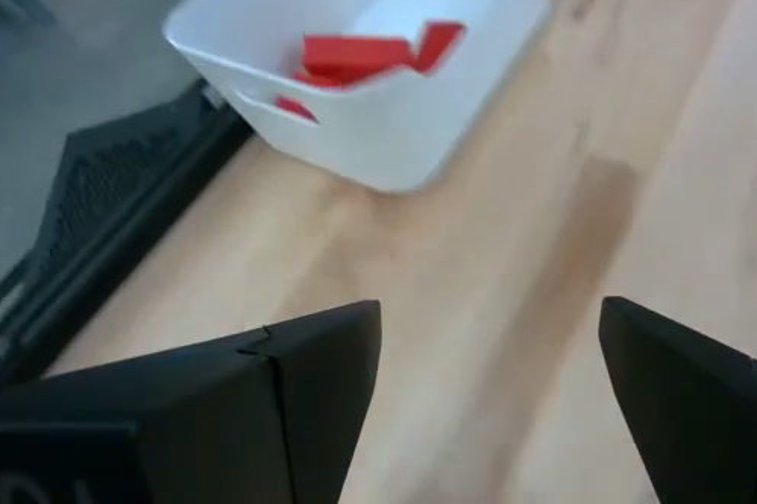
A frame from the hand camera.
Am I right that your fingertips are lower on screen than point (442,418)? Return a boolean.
False
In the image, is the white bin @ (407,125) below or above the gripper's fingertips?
Above
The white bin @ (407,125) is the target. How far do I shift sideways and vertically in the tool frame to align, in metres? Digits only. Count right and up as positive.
-0.027, 0.027
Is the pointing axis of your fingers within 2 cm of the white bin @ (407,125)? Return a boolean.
False
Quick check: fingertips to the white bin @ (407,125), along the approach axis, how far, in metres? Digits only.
0.128
